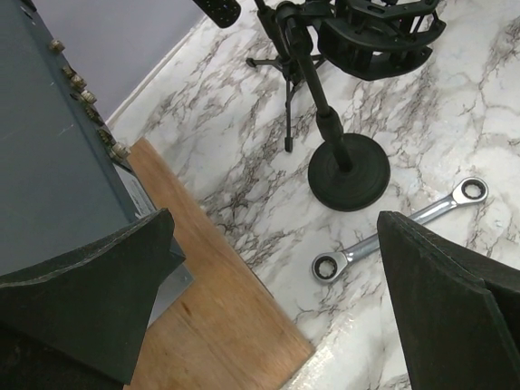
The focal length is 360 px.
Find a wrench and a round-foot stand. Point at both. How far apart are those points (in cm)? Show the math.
Wrench: pixel (329, 265), depth ≈ 44.3 cm
Round-foot stand: pixel (351, 190), depth ≈ 45.9 cm
Offset across the image ≈ 9.7 cm
Depth offset = 45.9 − 44.3 = 1.6 cm
Total distance = √(offset across the image² + depth offset²) = √(9.7² + 1.6²) = 9.8 cm
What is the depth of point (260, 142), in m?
0.546
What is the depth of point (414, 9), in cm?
22.2
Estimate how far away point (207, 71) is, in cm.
64.1
